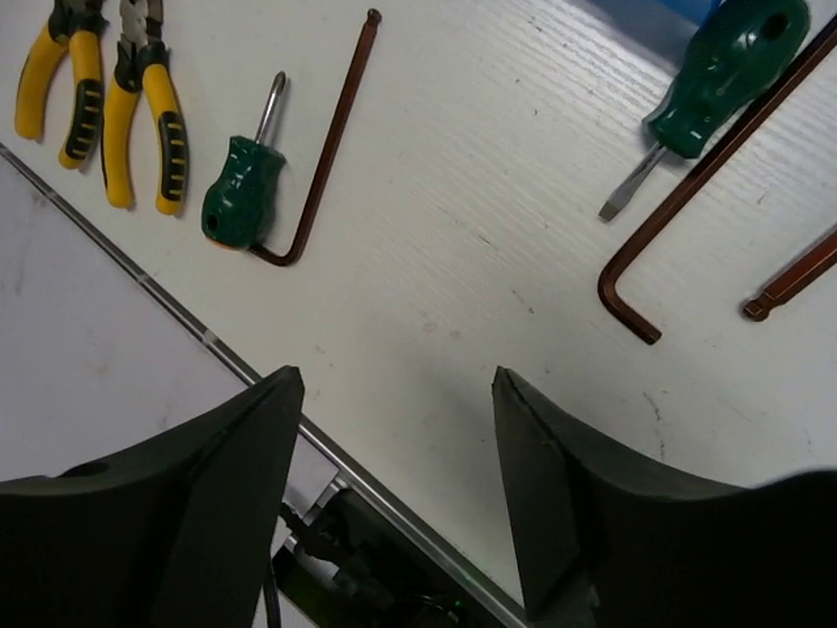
Operator: Please check if the fingers are aligned to the thin copper-brown hex key at 634,249 within 5 cm. Yes or no?
Robot: no
Operator: The screwdriver at 237,216: still ahead of the fingertips after they advance 26 cm in the direction they face? Yes or no?
Robot: no
Operator: How much further along its pointing direction must the tool tip go to reach the level of the thin copper-brown hex key at 634,249?
Robot: 8.9 cm
Operator: left/right distance from the fingertips to the screwdriver at 237,216
Robot: left: 9.2 cm
